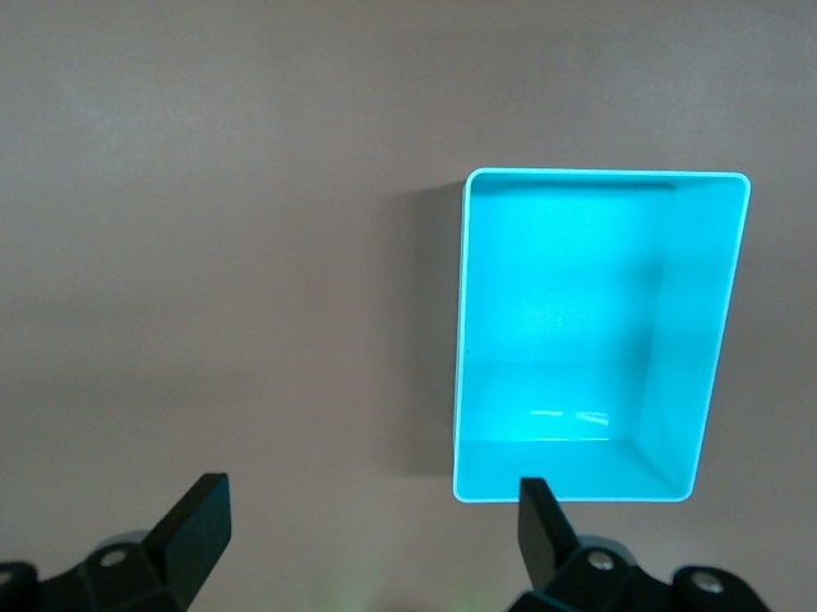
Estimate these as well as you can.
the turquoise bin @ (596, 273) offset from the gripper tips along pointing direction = 37.1cm.
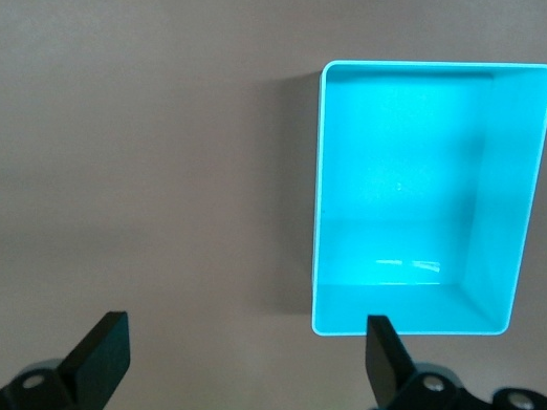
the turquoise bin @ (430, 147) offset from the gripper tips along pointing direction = 37.1cm.
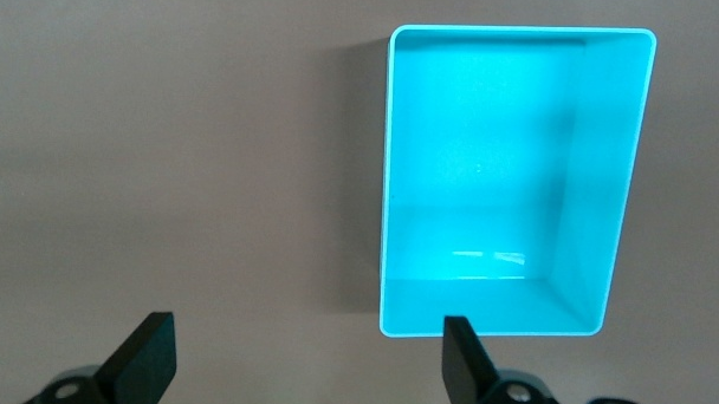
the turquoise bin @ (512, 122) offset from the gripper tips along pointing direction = 36.9cm.
